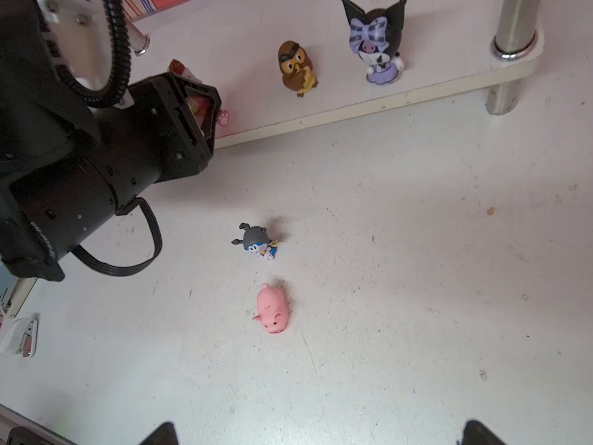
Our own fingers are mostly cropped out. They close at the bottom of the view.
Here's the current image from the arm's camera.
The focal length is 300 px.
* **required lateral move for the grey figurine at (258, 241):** left
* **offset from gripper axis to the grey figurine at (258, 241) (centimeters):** left 7, down 4
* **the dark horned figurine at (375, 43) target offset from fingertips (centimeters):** right 4, up 13, forward 22
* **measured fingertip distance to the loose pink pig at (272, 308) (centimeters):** 23
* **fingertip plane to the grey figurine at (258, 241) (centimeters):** 25
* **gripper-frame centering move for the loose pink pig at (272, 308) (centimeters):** left 5, down 9
